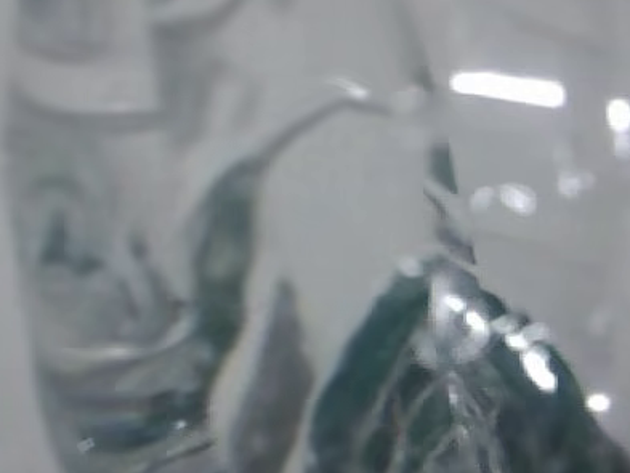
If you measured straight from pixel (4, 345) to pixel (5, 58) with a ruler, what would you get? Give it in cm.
Approximately 7.2cm
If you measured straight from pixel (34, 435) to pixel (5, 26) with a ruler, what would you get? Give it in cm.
Approximately 10.5cm
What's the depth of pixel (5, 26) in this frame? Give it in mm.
Approximately 207mm
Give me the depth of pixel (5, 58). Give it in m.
Approximately 0.207m
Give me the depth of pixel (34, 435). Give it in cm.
Approximately 21.3cm
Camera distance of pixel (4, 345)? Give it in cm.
Approximately 20.4cm
